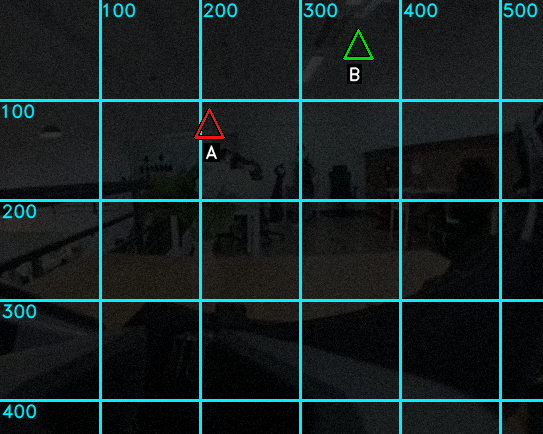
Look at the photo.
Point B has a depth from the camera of 13 feet.
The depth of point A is 17 feet.
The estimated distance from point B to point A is 11 feet.
